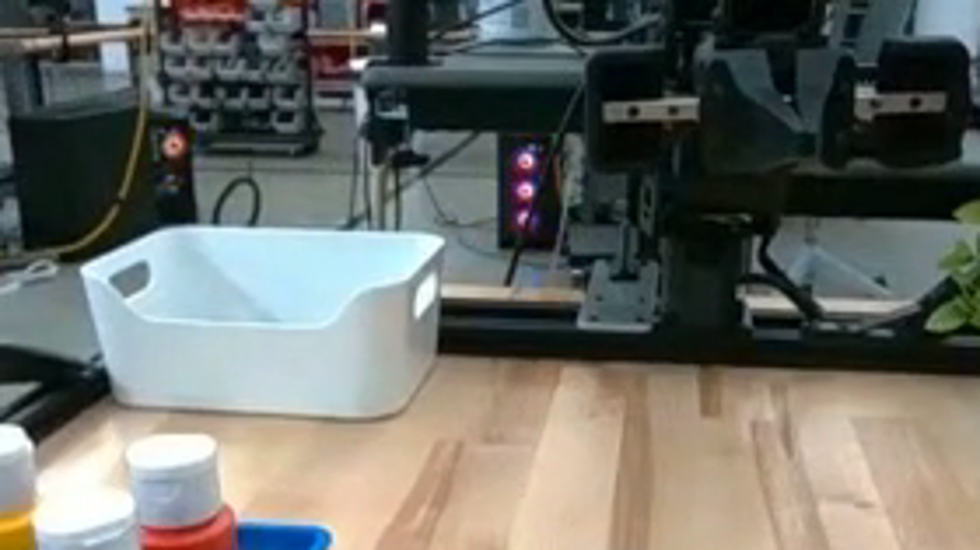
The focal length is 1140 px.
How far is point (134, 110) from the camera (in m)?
4.515
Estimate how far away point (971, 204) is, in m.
0.640
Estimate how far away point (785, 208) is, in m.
0.764
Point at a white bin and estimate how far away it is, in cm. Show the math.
Location: (232, 327)
Edge pixels: (94, 313), (436, 328)
Apparent span = √((436 − 94)² + (328 − 313)²) = 342 px
Real span ≈ 19.8 cm
Distance from the camera = focal length × real span ÷ apparent span = 1140 × 19.8 ÷ 342 = 66.0 cm
